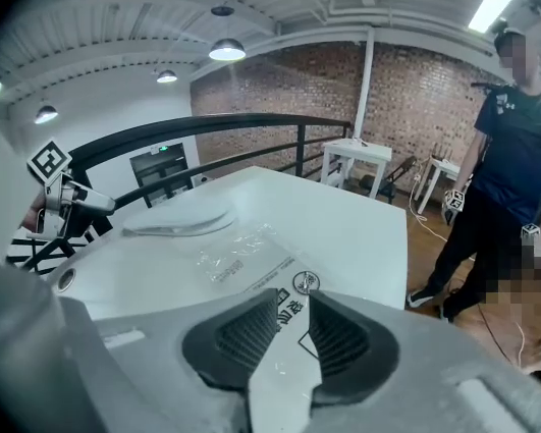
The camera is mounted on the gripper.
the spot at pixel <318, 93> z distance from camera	215.3 cm
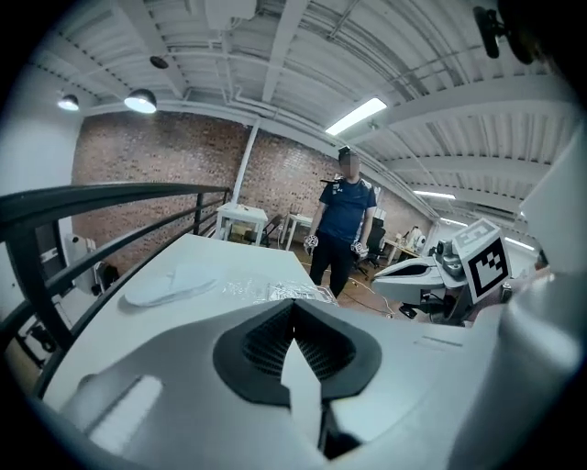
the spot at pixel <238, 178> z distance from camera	255.0 cm
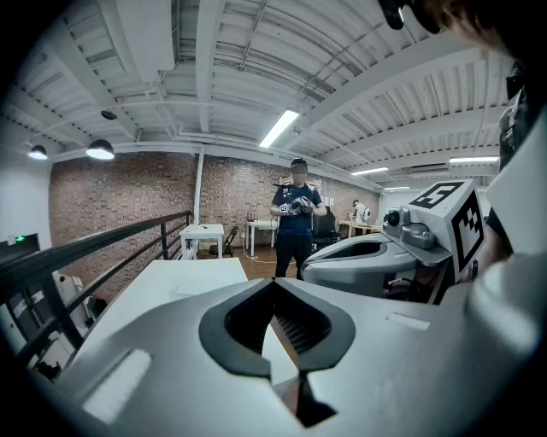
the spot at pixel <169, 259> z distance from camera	143.3 cm
